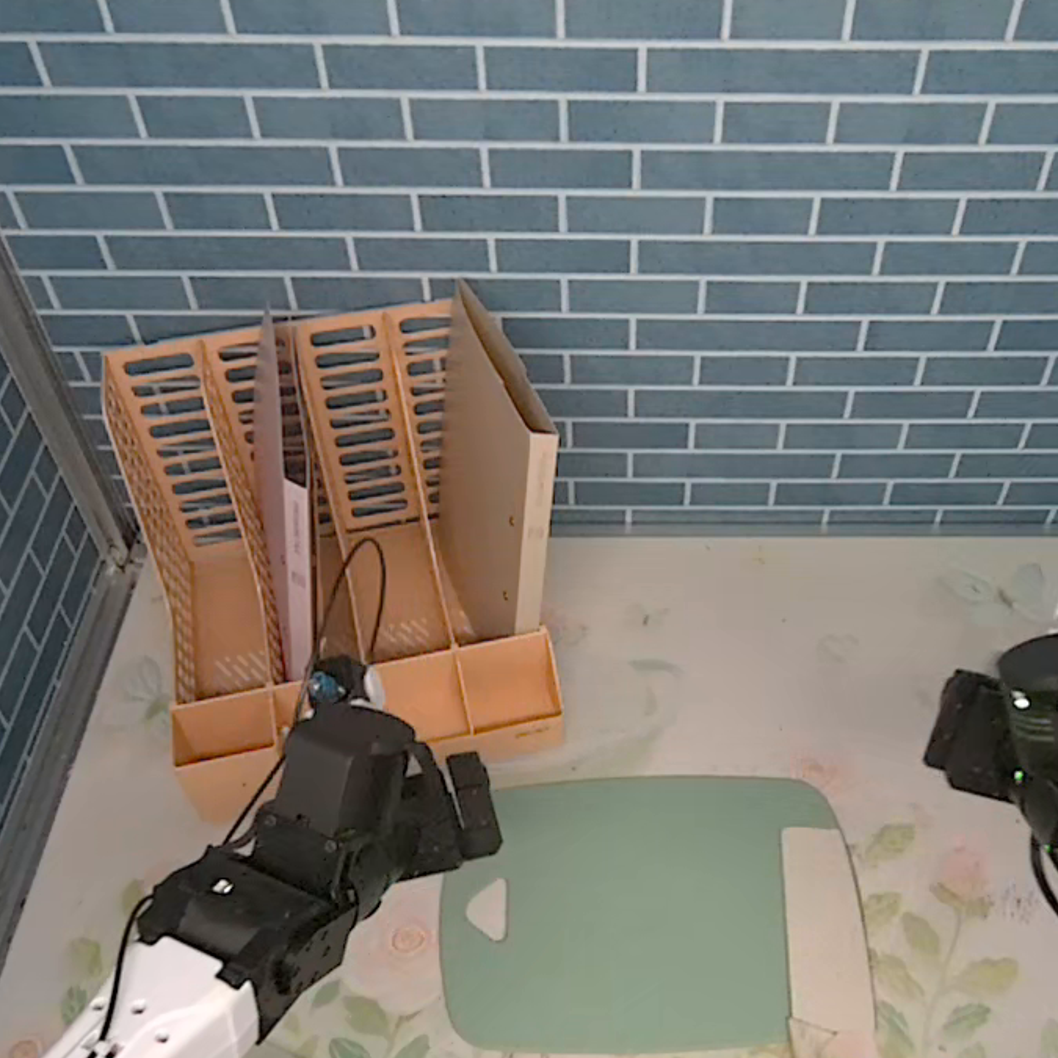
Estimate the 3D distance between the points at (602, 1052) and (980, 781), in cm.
38.0
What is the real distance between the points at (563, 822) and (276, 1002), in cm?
47.1
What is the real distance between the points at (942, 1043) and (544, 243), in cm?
73.6
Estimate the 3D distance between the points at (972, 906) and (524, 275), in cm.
67.1
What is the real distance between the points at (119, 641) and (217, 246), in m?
0.397
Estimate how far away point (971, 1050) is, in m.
0.886
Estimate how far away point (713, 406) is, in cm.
114.5
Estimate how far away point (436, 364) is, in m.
1.106
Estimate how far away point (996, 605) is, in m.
1.183
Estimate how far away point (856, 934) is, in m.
0.936
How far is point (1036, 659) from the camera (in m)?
0.586
